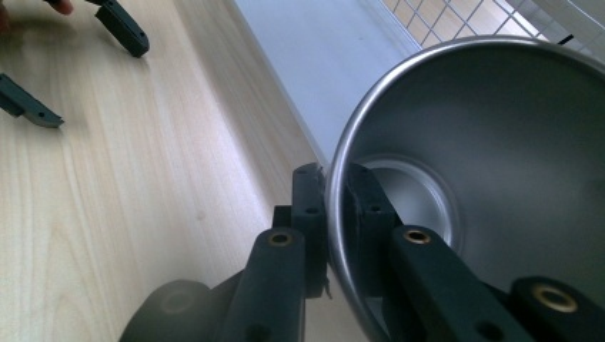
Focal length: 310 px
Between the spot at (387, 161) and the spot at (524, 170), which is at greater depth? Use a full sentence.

For the spot at (387, 161) versus the spot at (524, 170), the deeper object is the spot at (387, 161).

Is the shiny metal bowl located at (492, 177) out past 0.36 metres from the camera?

No

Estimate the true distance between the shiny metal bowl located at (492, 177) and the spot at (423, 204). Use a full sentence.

Going straight from the shiny metal bowl located at (492, 177) to the spot at (423, 204) covers 0.037 metres.

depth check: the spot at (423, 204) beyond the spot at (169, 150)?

No

